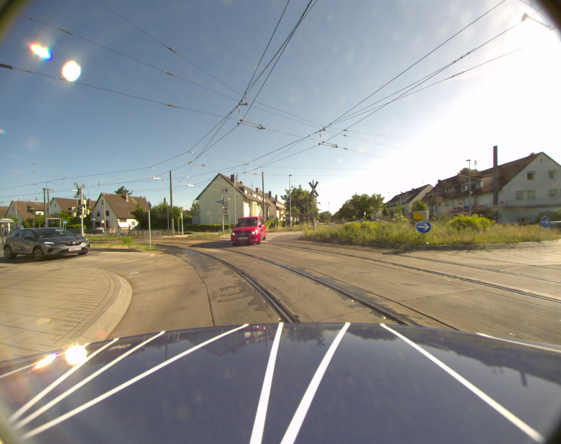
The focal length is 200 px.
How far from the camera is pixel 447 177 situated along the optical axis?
50.8 meters

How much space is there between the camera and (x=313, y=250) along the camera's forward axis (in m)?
10.2

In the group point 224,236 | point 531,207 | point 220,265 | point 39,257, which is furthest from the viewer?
point 531,207

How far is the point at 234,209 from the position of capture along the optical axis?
134 ft

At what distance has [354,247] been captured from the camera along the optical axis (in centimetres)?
1044

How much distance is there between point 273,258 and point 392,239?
21.4 feet

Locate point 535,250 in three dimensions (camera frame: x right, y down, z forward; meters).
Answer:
(9.77, 0.99, 7.59)

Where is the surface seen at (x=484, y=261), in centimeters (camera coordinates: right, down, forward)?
(677, 123, 657)

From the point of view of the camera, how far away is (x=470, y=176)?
40.6m

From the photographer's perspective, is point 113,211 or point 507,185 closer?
point 507,185

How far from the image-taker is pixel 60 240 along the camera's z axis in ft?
32.7

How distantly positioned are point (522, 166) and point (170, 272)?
153 feet

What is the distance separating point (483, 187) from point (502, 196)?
4310 millimetres

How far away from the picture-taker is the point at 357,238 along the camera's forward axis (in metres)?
11.5

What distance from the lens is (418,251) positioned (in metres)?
8.76

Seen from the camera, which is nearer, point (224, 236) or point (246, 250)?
point (246, 250)

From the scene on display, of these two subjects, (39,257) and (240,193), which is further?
(240,193)

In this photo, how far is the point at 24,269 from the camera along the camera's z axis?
7519 mm

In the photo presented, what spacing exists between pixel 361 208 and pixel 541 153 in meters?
45.2

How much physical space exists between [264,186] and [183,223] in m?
20.6

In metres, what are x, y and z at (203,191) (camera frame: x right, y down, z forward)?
(-16.55, -6.94, 41.84)

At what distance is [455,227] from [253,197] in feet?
131

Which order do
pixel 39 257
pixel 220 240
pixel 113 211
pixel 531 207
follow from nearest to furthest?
pixel 39 257 < pixel 220 240 < pixel 531 207 < pixel 113 211
